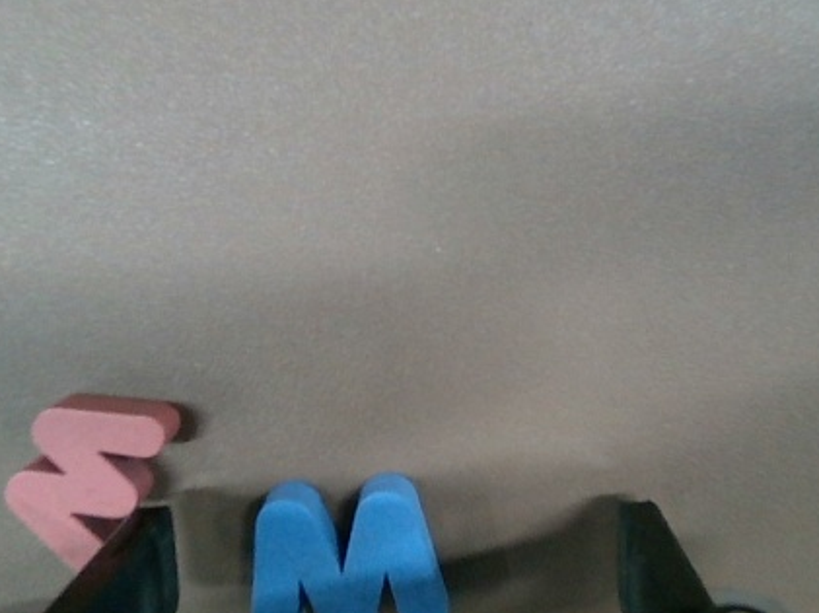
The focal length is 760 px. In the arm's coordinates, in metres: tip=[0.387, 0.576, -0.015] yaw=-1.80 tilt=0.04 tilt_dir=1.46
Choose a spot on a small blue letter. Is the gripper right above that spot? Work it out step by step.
Small blue letter: pixel (294, 530)
Going straight down, the gripper lands at: (398, 514)
Gap right in the picture ≈ -0.018 m
Gap up in the picture ≈ 0.006 m, ignoring height (the point only appears below the landing spot because of the viewpoint)
Picture right, in the arm's axes = (cos(yaw), sin(yaw)) = (cos(-1.80), sin(-1.80)) = (-0.227, -0.974)
Picture up, in the arm's axes = (-sin(yaw), cos(yaw)) = (0.974, -0.227)
Move = gap right * picture right + gap up * picture up = -0.018 * (-0.227, -0.974) + 0.006 * (0.974, -0.227) = (0.010, 0.016) m
Goal = tip + move = (0.387, 0.576) + (0.010, 0.016) = (0.397, 0.592) m
Distance to move = sqrt(0.010^2 + 0.016^2) = 0.019 m
Lined up (within 0.02 m)? 0.019 < 0.02, so yes
